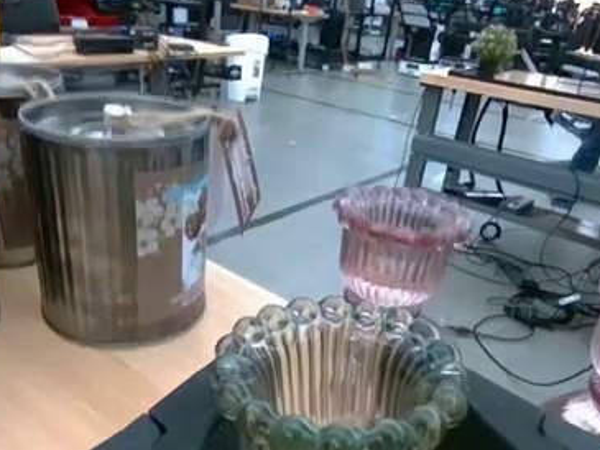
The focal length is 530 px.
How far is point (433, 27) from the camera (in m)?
5.887
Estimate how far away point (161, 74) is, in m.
2.846
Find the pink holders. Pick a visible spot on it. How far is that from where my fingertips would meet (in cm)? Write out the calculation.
Where the fingertips would meet: pixel (324, 367), depth: about 10.9 cm
Pink holders: pixel (396, 245), depth: about 15.2 cm
Forward = object depth - fingertip depth = 15.2 - 10.9 = 4.3 cm
Right of the fingertips: about 2.5 cm
Down from the fingertips: about -2.8 cm
Straight-line distance = sqrt(forward^2 + right^2 + down^2) = sqrt(4.3^2 + 2.5^2 + (-2.8)^2) = 5.7 cm
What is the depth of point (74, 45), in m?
2.351
